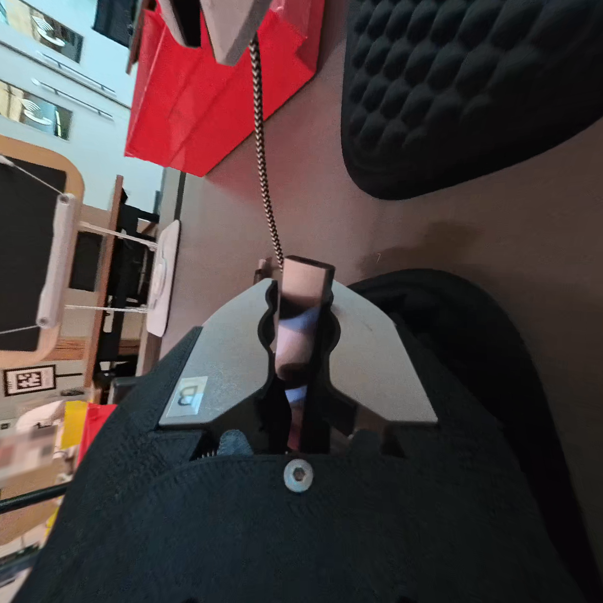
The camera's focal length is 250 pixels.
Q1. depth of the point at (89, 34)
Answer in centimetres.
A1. 362.4

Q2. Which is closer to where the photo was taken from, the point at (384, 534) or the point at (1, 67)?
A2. point at (384, 534)

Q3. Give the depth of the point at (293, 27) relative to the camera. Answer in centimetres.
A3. 17.0

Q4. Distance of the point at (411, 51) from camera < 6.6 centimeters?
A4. no

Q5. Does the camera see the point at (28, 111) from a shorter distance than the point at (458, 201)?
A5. no

